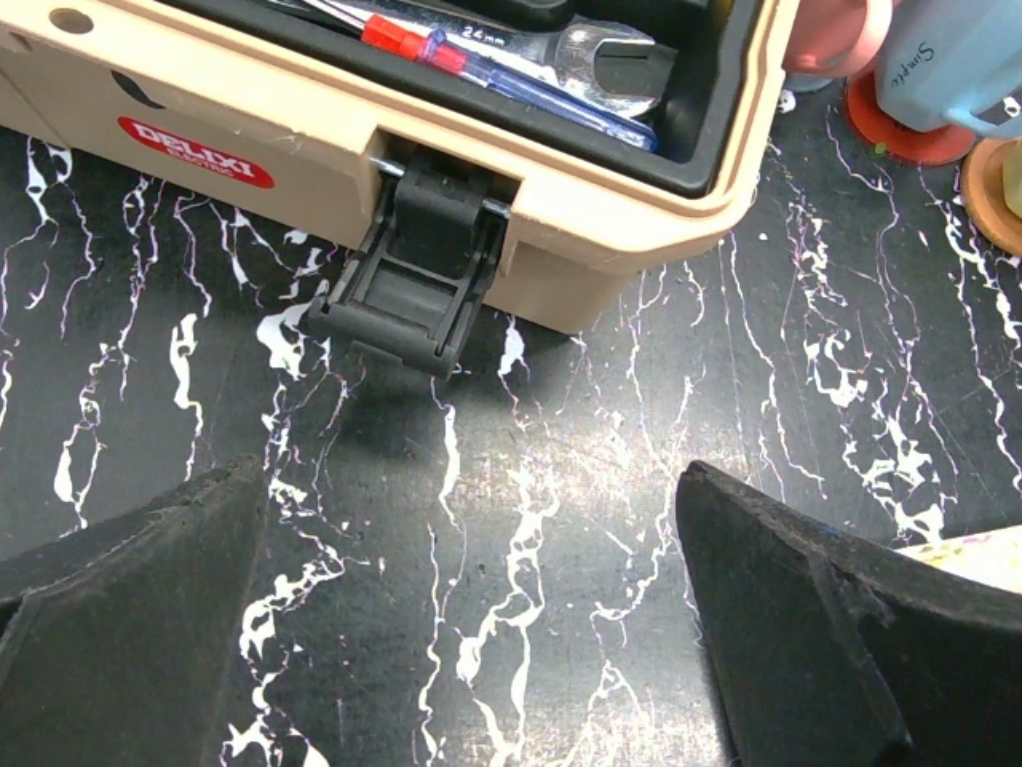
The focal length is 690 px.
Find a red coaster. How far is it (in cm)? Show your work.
Location: (938, 147)
Edges: (846, 93), (956, 160)
Size in the image = √((956 − 846)² + (160 − 93)²) = 129 px
Actual size ≈ 8.1 cm
Depth = focal length × actual size ÷ size in the image = 690 × 8.1 ÷ 129 = 43.3 cm
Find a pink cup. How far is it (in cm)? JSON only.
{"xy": [834, 39], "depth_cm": 36.8}
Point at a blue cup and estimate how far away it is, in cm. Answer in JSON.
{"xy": [965, 48], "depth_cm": 36.0}
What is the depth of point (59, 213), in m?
0.383
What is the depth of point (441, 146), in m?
0.219
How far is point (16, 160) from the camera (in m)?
0.389
